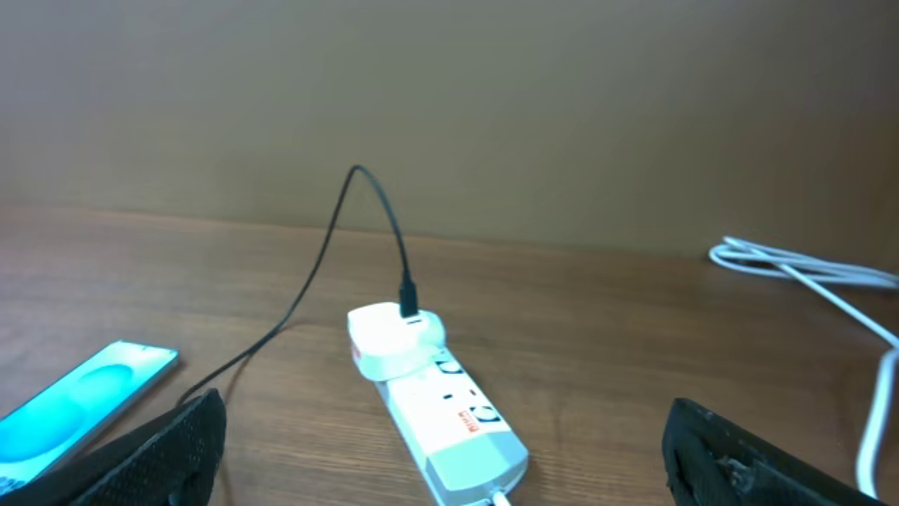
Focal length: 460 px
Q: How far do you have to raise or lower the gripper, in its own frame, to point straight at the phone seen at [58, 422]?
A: down: 16.4 cm
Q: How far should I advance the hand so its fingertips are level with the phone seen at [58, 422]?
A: 16.0 cm
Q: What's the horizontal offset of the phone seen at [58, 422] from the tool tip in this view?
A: left: 26.7 cm
